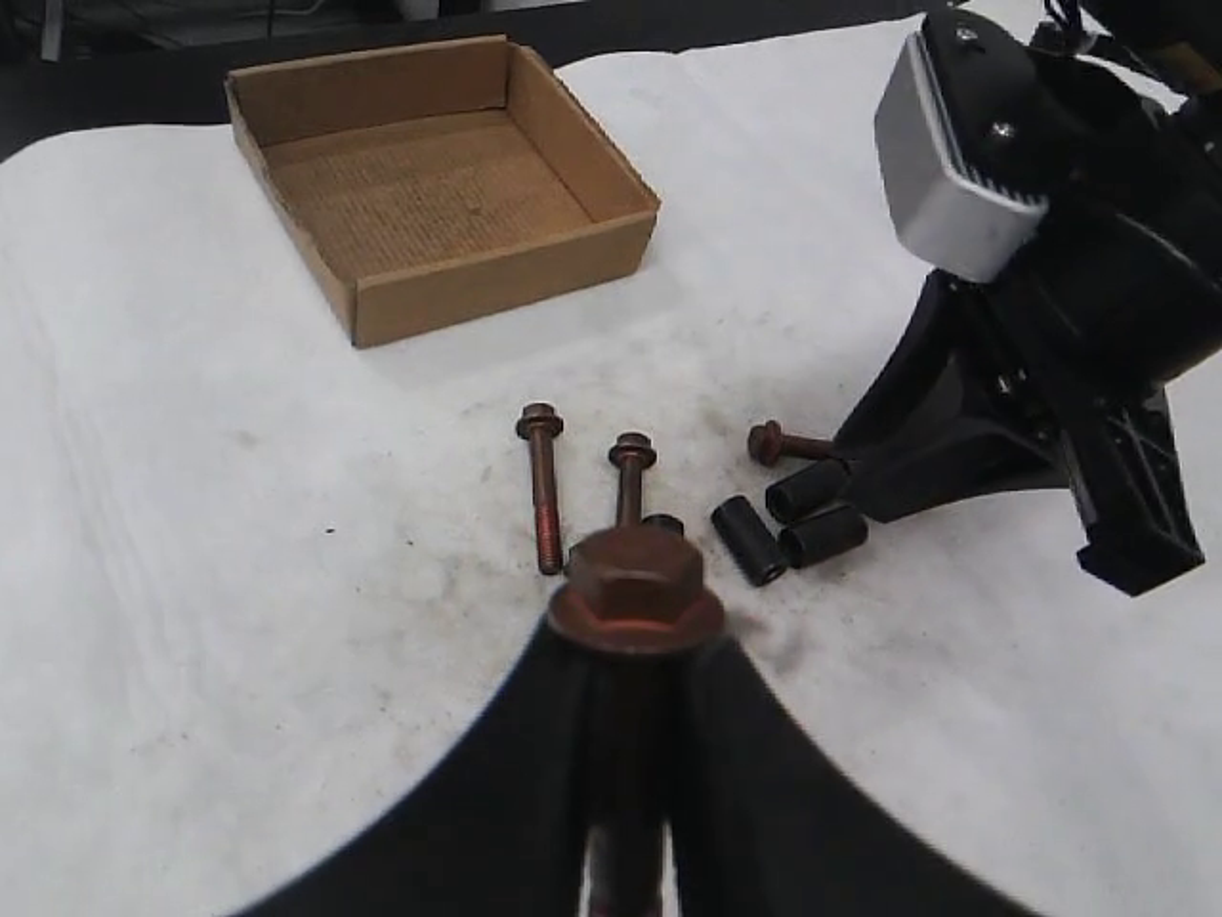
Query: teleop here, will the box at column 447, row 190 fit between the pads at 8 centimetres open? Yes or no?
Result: no
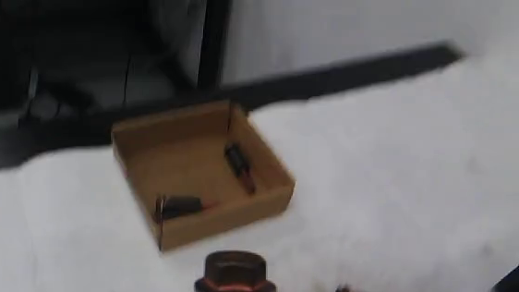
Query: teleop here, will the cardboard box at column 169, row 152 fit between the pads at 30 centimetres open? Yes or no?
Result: yes
